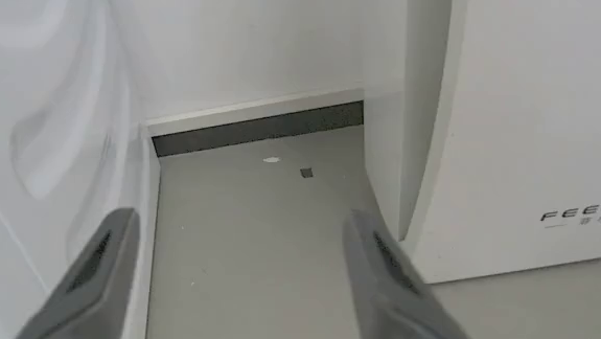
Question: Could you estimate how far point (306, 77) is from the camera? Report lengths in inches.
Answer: 30.6 inches

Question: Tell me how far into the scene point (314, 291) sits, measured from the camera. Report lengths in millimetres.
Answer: 600 millimetres

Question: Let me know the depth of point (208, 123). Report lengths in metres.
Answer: 0.803 metres

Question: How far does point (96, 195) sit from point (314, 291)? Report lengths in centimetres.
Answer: 27.3 centimetres

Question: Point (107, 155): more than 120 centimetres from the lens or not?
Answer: No

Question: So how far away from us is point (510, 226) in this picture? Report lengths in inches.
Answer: 20.7 inches

